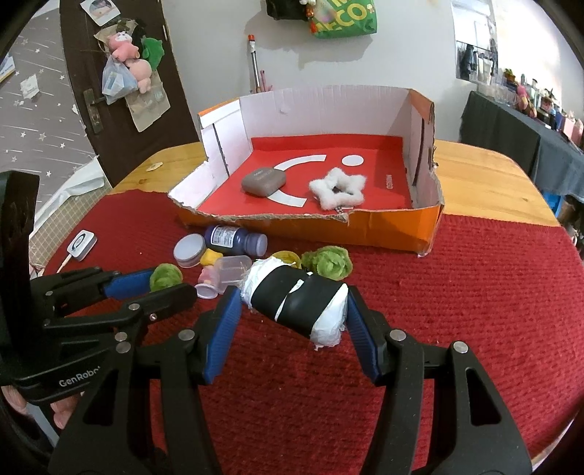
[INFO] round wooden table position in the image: no round wooden table visible
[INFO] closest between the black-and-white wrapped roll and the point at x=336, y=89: the black-and-white wrapped roll
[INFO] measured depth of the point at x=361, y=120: 0.296 metres
